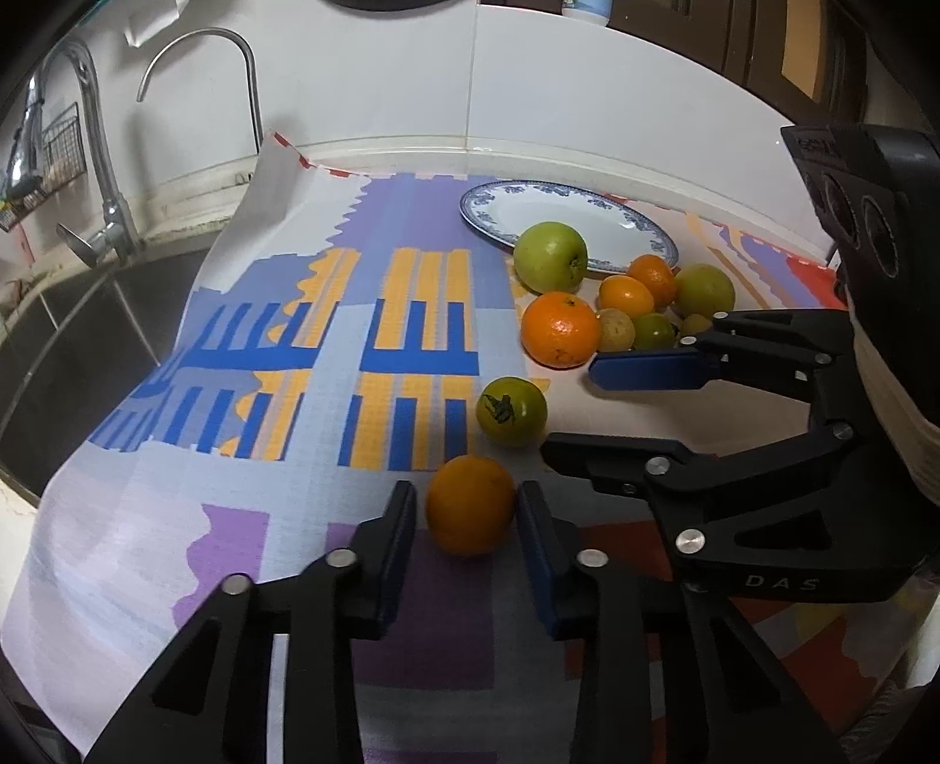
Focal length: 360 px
Query: Is the strip of image to the left of the yellow-green fruit at (703, 287) wider than the strip to its right?
Result: yes
Query: Which half of the photo could you skip when looking for the yellow-green fruit at (703, 287), left or right?
Result: left
